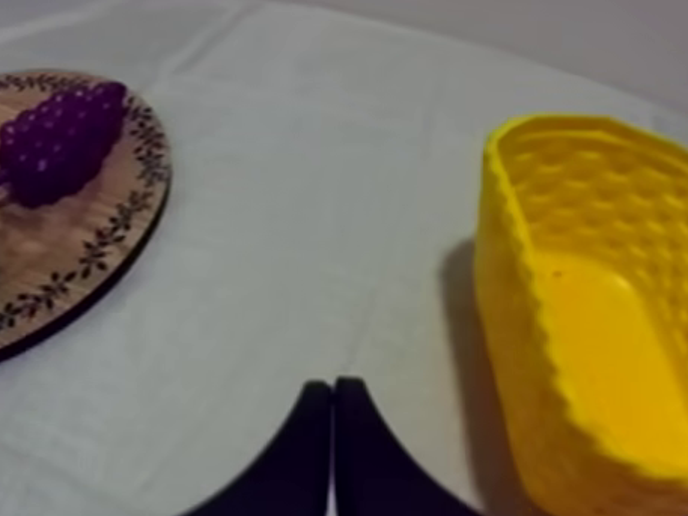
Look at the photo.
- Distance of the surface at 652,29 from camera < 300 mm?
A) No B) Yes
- A) No
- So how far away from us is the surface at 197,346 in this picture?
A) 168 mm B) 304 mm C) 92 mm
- B) 304 mm
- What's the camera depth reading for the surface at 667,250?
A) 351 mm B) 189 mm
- A) 351 mm
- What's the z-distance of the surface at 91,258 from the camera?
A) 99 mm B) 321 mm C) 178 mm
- B) 321 mm
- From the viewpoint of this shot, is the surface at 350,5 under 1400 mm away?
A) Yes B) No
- A) Yes
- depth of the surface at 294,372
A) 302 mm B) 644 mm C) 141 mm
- A) 302 mm
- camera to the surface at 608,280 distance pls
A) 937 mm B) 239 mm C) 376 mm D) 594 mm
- C) 376 mm
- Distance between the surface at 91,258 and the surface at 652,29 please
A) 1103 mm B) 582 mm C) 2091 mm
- B) 582 mm
